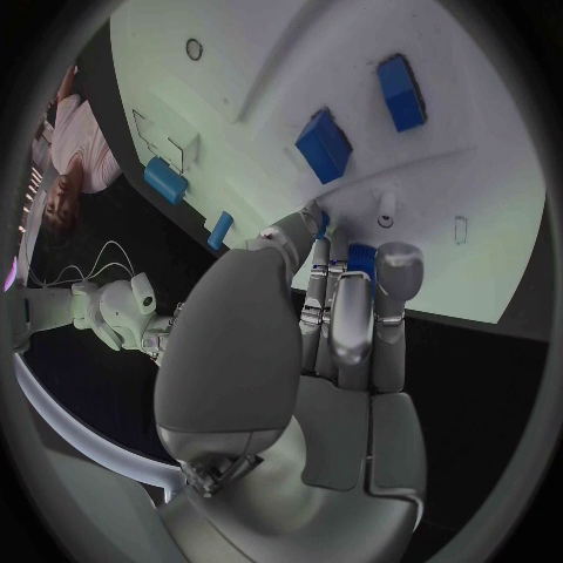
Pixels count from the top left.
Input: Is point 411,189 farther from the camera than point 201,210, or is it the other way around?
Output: Point 201,210
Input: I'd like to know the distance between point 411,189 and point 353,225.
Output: 5.2 cm
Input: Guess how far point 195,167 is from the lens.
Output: 14.5 cm
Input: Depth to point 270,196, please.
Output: 13.4 cm
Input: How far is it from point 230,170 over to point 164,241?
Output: 57.1 cm
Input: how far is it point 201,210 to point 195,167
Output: 10.4 cm
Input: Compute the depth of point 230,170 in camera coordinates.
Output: 12.8 cm
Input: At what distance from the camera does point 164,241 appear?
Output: 51.3 cm
